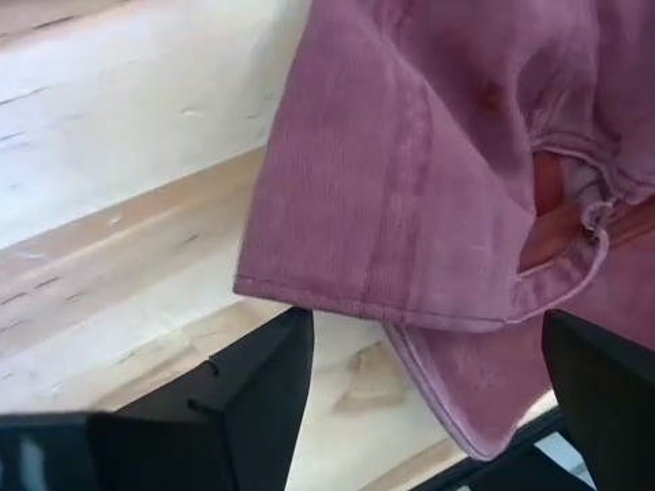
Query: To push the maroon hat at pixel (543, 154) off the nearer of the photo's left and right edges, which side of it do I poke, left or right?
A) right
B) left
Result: B) left
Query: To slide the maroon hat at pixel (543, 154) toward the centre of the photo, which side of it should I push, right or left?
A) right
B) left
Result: A) right
